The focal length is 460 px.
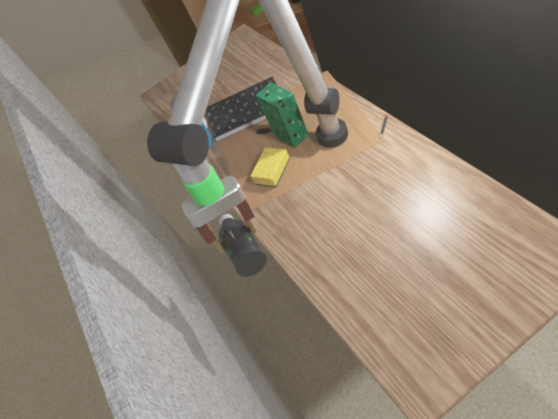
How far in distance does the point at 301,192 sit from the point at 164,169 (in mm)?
1805

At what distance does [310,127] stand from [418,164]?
0.351 metres

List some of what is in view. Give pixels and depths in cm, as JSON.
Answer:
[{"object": "book", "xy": [237, 111], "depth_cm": 147.3}, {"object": "box", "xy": [282, 114], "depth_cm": 122.0}, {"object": "sponge", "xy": [270, 167], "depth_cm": 124.8}, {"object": "bottle", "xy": [241, 246], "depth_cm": 86.3}]

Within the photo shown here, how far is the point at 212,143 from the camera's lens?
4.707ft

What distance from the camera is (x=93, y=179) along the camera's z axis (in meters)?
1.164

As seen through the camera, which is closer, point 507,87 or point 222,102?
point 507,87

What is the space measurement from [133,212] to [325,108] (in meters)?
0.668

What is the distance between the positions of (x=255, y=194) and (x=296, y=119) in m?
0.235

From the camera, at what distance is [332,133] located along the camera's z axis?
1.249m

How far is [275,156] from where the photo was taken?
4.151ft

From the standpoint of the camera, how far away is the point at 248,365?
1353 millimetres

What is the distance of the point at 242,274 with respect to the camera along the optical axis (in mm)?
875

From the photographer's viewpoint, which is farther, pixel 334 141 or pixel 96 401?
pixel 96 401

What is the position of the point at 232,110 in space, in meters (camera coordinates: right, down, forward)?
(-0.152, -0.323, 1.484)

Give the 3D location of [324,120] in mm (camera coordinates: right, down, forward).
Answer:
(122, -238, 1211)

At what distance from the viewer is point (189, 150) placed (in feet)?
2.329

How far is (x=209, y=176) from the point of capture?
775mm

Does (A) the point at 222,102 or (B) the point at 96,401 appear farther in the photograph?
(B) the point at 96,401
